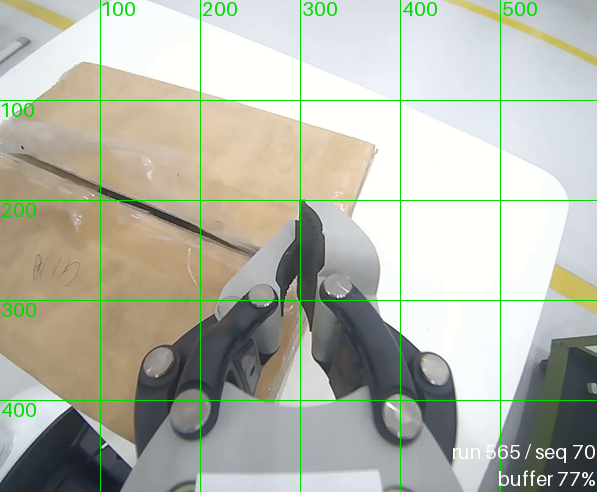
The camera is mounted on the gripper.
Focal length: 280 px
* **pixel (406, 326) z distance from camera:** 13 inches
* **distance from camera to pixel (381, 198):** 15 inches
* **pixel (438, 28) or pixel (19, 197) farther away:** pixel (438, 28)
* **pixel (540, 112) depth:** 47 inches
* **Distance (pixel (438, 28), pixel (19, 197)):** 76 inches
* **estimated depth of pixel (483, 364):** 12 inches
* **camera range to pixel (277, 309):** 4 inches
